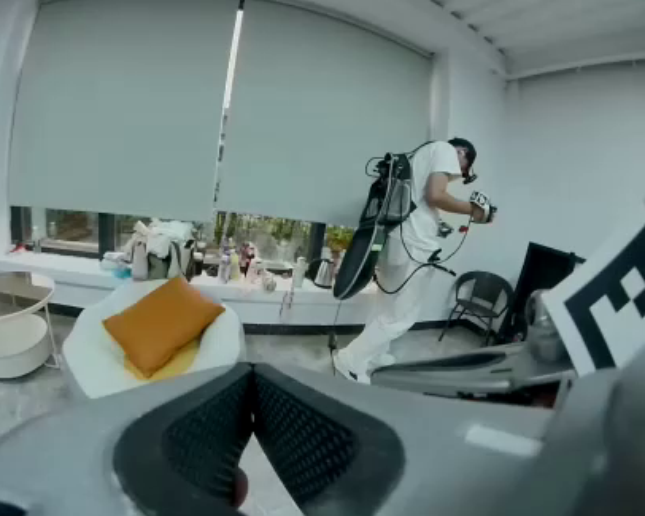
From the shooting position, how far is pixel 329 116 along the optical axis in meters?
1.678

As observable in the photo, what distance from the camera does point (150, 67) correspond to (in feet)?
3.447

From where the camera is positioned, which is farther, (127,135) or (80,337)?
(127,135)

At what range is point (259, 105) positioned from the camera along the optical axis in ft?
4.761

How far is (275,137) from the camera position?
5.117ft

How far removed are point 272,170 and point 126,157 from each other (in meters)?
1.047

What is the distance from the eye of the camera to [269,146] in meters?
1.560

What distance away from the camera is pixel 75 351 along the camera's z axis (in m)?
0.639

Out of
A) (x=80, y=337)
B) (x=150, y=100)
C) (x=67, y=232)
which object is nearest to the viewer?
(x=80, y=337)

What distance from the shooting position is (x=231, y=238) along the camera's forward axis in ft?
6.490

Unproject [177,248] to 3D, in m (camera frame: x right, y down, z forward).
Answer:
(-0.907, -0.055, 1.315)

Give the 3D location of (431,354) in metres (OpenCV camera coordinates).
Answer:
(0.978, 0.837, 2.060)

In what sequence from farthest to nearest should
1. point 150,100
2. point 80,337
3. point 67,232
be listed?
point 67,232 → point 150,100 → point 80,337

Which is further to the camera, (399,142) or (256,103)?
(399,142)

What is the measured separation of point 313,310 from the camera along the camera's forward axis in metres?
1.839

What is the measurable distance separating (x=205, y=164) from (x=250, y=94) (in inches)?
23.46

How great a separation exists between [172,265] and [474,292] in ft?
9.108

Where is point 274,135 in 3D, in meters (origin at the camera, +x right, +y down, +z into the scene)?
(-0.310, -0.873, 1.554)

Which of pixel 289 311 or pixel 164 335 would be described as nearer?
pixel 164 335

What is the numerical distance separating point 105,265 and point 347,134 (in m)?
2.053

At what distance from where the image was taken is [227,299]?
5.075ft

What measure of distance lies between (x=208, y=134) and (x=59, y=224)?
1606 millimetres

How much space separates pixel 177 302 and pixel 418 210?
1.445m
